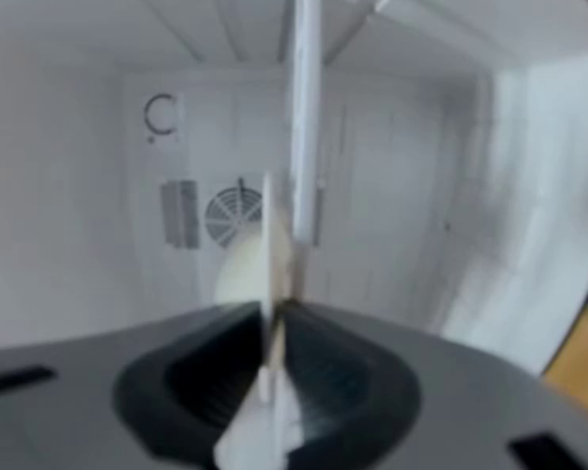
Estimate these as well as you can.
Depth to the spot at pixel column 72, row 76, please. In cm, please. 11.3 cm
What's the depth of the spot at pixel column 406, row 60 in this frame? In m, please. 0.163 m
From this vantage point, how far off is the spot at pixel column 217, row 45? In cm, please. 14.4 cm
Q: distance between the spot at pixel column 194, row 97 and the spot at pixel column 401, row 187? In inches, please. 10.1 in
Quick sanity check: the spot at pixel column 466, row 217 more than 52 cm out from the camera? Nope
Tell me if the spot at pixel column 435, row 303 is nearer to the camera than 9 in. Nope
